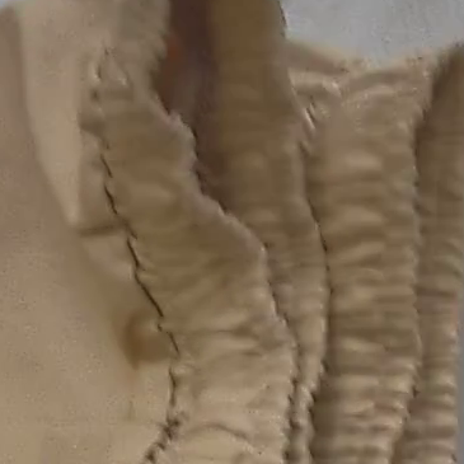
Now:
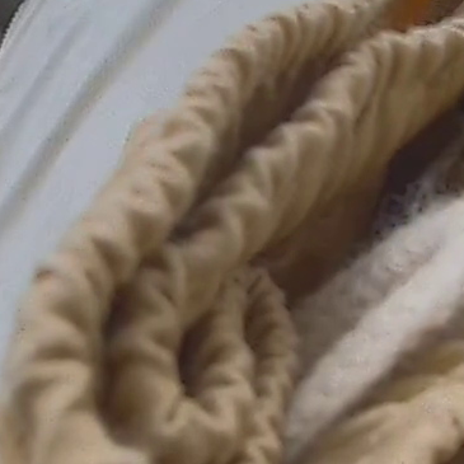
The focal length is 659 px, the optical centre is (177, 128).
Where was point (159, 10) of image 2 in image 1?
out of view
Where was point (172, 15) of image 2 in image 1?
out of view
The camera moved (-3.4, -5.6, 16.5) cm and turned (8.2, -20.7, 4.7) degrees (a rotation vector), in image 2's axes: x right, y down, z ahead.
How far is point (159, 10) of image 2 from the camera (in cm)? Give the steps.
In image 1: out of view, so can't triangulate
Estimated depth ≈ 49.0 cm
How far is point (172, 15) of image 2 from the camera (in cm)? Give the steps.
In image 1: out of view, so can't triangulate
Estimated depth ≈ 46.2 cm
